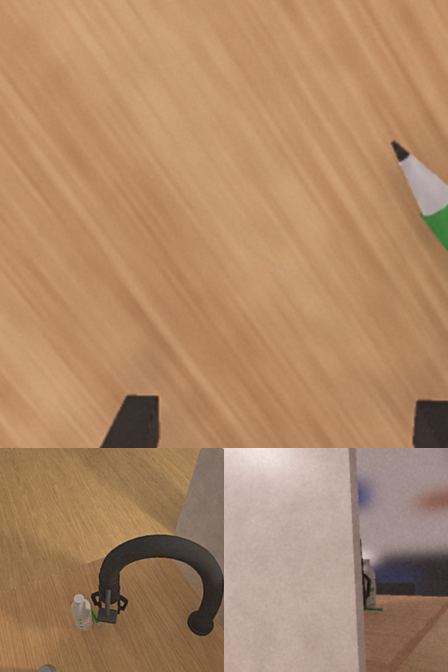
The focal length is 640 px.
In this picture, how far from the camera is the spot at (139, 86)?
5.5 inches
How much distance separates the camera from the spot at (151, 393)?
6.1 inches
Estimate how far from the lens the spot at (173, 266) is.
5.8 inches
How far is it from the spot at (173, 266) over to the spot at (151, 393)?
1.3 inches
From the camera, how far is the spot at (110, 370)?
6.1 inches
